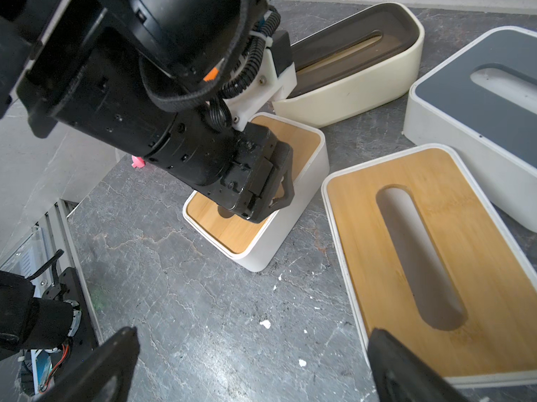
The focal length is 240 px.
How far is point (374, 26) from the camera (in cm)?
32.0
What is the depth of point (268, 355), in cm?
25.8
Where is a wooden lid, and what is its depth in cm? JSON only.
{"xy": [508, 338], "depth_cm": 15.9}
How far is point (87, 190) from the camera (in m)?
0.602
